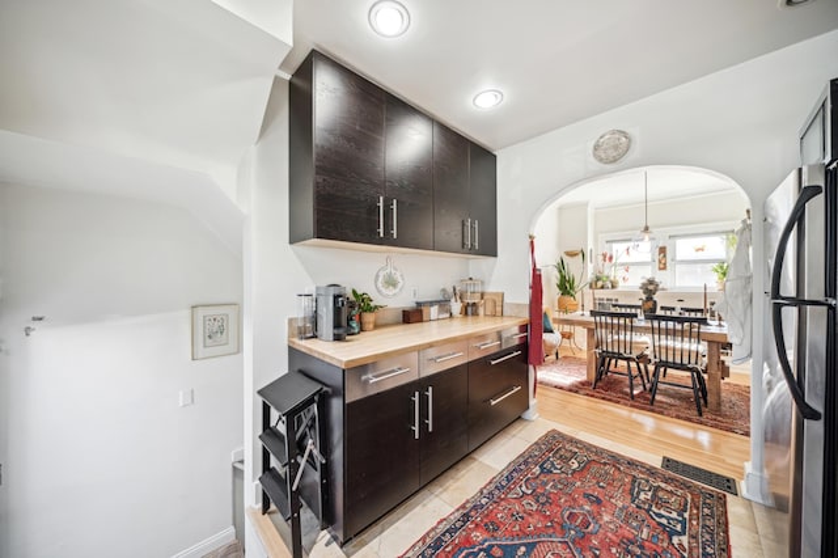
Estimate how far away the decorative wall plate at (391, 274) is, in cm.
239.1
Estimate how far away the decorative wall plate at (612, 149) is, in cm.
222.1
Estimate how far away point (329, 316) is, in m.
1.692
